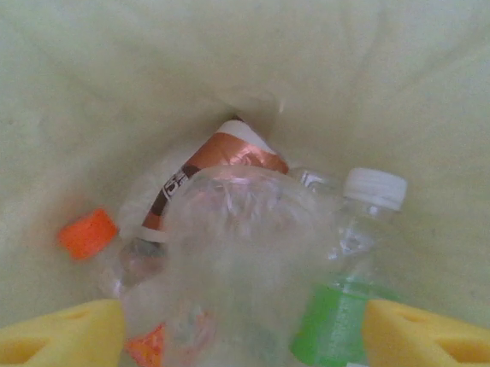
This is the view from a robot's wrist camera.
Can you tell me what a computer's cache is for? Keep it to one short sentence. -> A cache keeps often-used data close at hand so it can be fetched faster.
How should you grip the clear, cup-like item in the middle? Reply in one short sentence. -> I should squeeze it lightly, since it looks thin and could crumple.
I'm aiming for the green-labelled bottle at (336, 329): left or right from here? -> Right.
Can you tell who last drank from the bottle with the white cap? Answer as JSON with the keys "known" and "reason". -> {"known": false, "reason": "The photo doesn't show who drank from it."}
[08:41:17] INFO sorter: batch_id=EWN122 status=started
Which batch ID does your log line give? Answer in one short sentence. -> The batch ID is EWN122.
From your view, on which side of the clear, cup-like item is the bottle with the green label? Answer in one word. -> Right
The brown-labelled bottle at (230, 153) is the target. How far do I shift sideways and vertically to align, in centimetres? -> 0.7 cm to the left and 0.3 cm up.
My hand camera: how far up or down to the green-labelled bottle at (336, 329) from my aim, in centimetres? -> 6.1 cm down.
